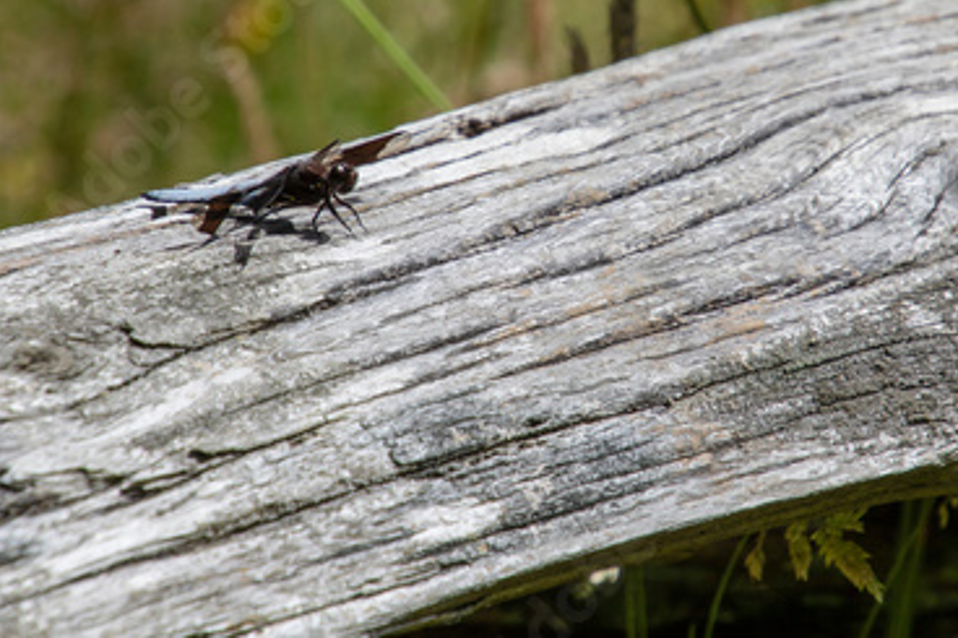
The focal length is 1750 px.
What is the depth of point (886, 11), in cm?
41.7
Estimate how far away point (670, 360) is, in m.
0.34
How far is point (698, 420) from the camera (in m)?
0.34
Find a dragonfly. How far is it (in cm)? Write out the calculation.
Location: (285, 186)
Edge pixels: (147, 199), (402, 134)
Size in pixels = sqrt((402 - 147)^2 + (199 - 134)^2) = 263 px
True size: about 5.4 cm
Depth = focal length * true size / size in pixels = 1750 * 5.4 / 263 = 35.9 cm
